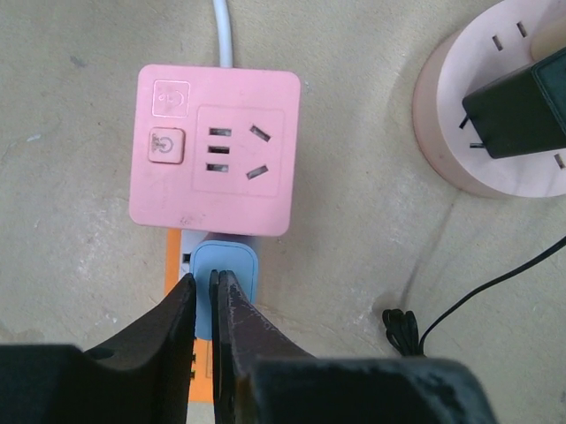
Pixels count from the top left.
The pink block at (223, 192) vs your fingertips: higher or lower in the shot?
The pink block at (223, 192) is higher in the shot.
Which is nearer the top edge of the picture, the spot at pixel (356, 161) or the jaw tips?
The spot at pixel (356, 161) is closer to the top edge than the jaw tips.
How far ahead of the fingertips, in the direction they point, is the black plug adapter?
4.8 cm ahead.
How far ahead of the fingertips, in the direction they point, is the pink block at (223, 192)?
1.5 cm ahead.
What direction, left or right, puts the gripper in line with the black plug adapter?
The black plug adapter? right.
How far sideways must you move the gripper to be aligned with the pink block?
0.5 cm to the right, more or less.
